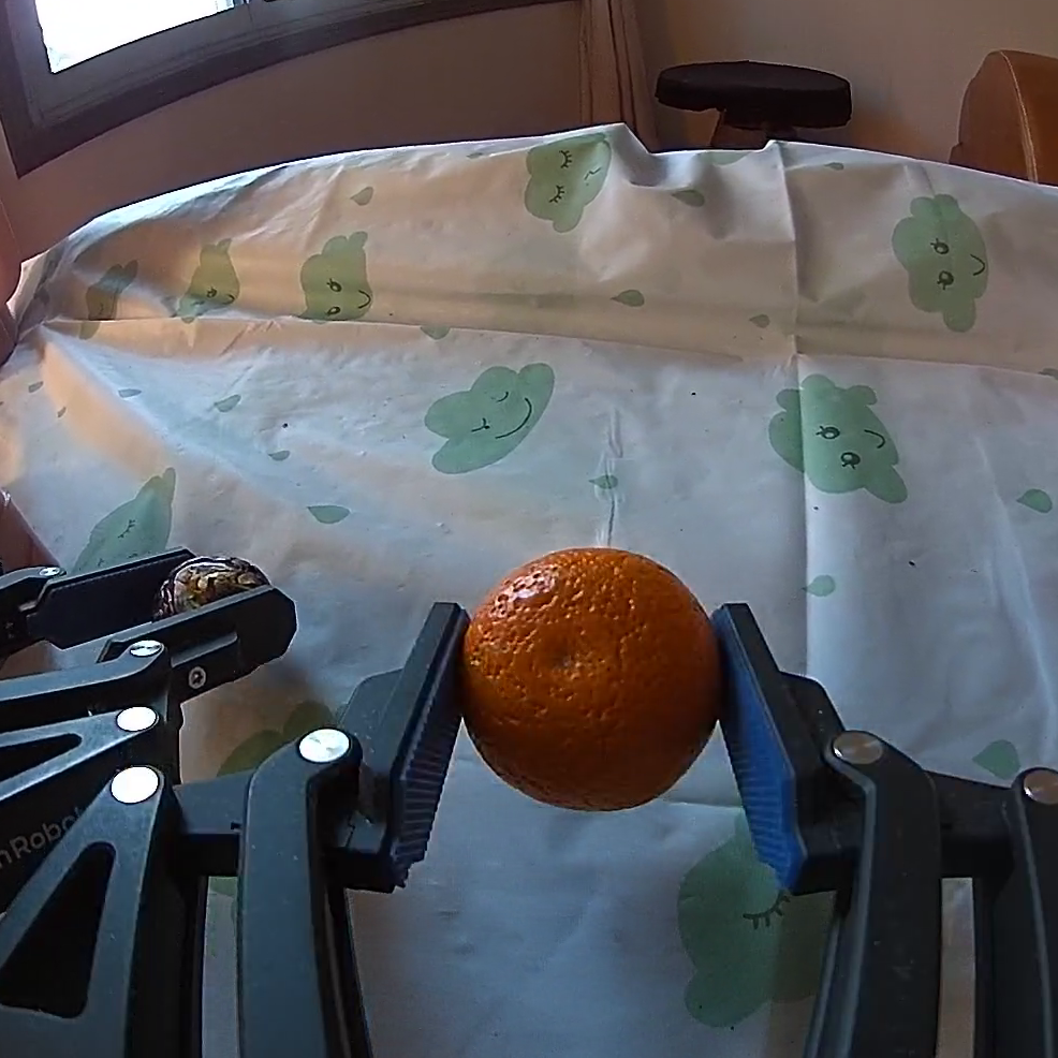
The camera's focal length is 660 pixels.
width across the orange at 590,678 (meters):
0.042
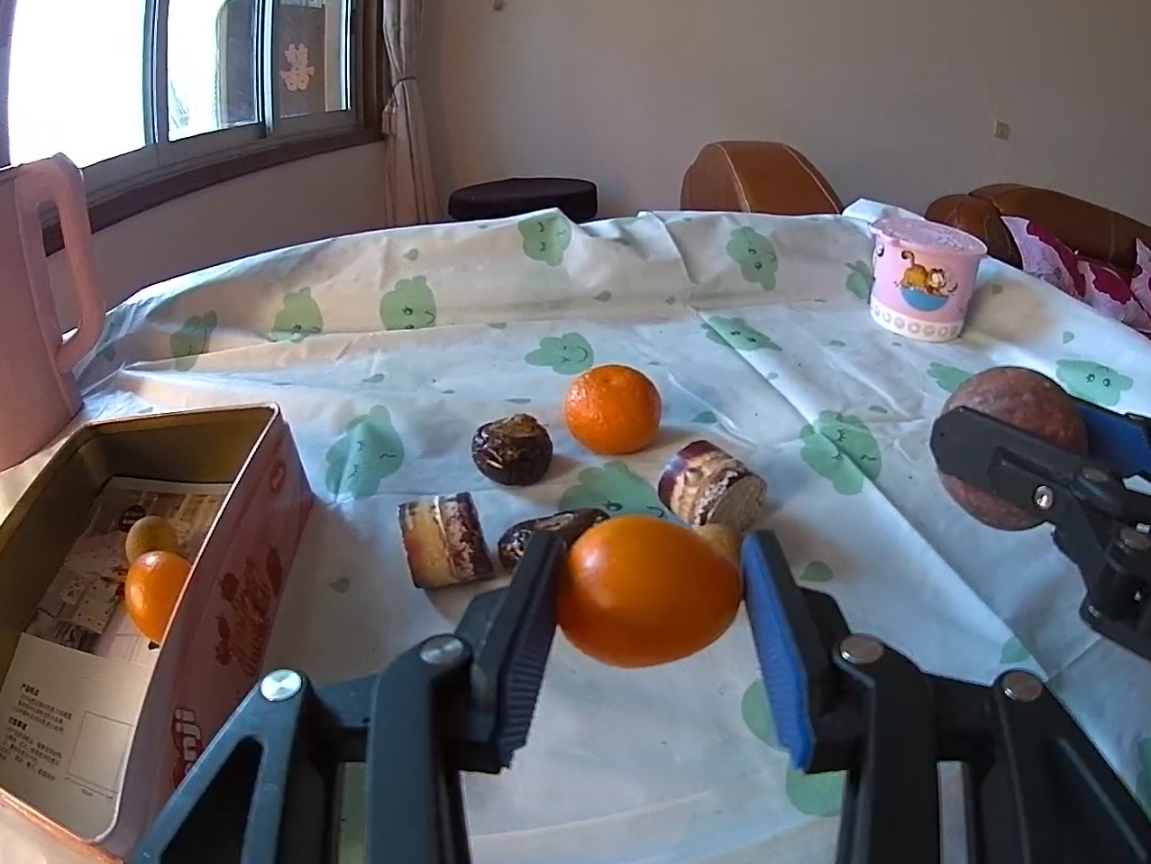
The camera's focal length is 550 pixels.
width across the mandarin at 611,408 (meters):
0.047
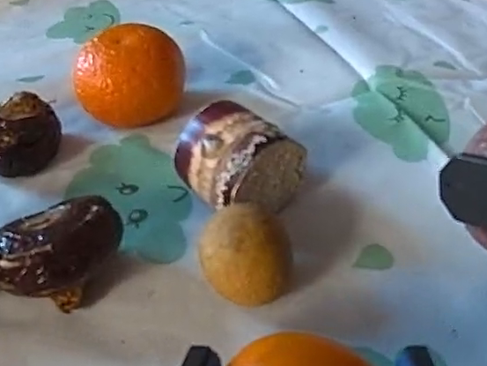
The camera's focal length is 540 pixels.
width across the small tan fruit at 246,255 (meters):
0.025
